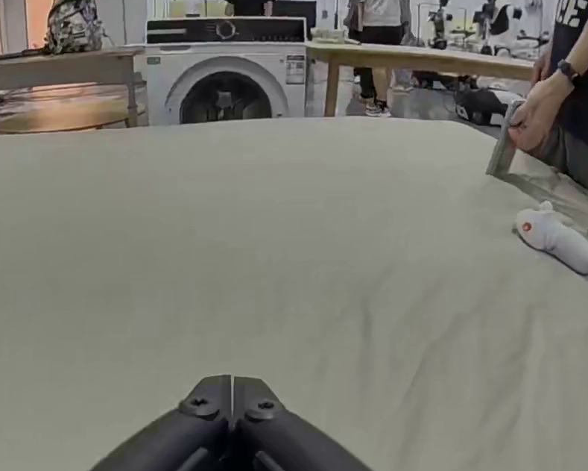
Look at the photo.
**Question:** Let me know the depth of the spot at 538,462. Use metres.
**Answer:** approximately 0.230m

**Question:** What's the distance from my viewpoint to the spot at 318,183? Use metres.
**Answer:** approximately 0.647m

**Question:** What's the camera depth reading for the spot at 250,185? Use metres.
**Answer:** approximately 0.630m

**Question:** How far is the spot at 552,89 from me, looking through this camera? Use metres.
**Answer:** approximately 0.622m

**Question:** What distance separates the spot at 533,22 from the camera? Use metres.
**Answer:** approximately 5.211m

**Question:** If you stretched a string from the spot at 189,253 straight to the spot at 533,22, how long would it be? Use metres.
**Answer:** approximately 6.817m

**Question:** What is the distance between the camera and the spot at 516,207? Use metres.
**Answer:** approximately 0.598m

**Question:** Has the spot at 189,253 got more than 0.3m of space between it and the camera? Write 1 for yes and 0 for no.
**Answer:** 1

